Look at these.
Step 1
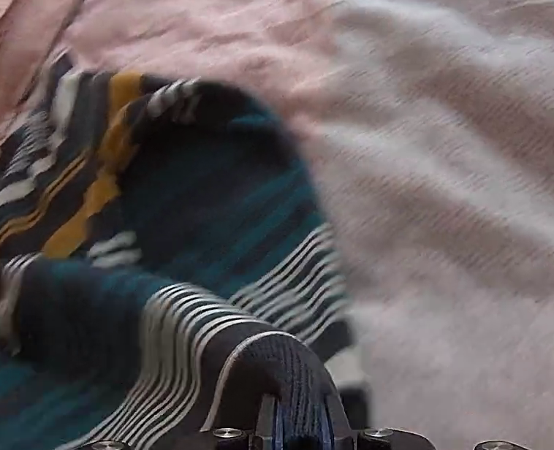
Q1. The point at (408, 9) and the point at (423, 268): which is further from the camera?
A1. point at (408, 9)

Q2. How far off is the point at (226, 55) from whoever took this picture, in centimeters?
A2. 44

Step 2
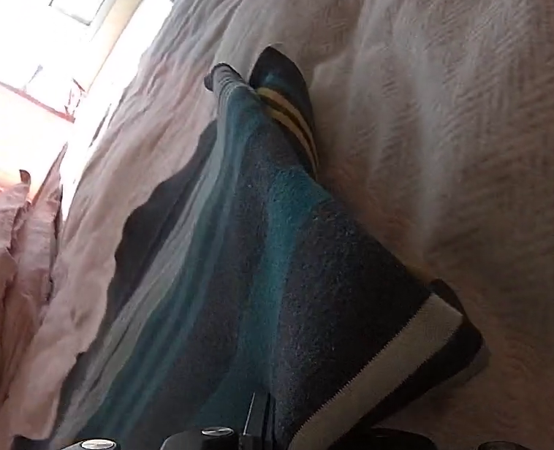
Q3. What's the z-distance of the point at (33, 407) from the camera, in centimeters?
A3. 65

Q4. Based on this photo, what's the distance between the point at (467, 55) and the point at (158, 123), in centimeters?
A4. 51

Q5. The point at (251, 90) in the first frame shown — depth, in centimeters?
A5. 40

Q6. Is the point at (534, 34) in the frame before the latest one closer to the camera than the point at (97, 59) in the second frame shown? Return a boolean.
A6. true

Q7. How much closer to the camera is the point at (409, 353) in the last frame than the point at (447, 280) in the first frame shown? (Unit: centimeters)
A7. 17

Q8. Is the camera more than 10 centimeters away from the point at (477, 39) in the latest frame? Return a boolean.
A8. true

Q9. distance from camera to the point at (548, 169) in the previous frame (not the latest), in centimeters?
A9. 26

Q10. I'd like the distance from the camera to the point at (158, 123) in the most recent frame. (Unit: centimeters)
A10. 64

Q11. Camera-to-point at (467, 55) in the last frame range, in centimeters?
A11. 18

